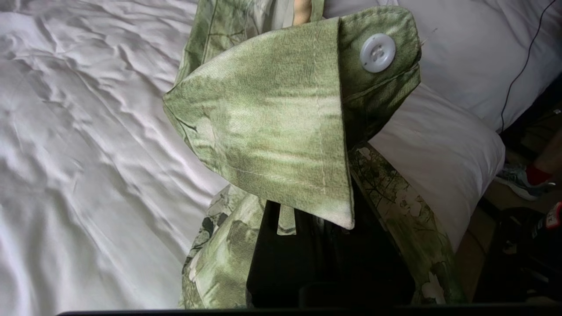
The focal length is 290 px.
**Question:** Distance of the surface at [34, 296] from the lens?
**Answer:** 25.3 centimeters

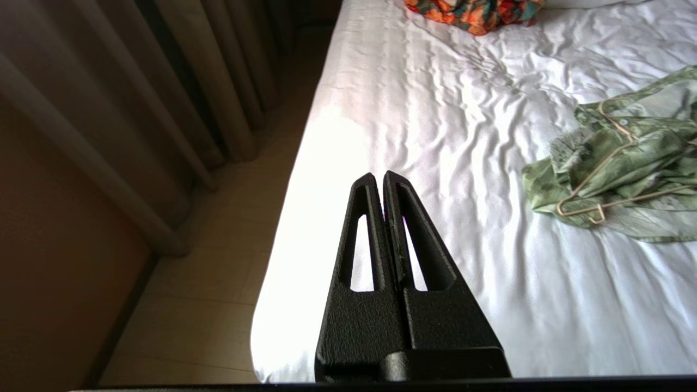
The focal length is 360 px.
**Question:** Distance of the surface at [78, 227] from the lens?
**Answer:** 96.9 centimeters

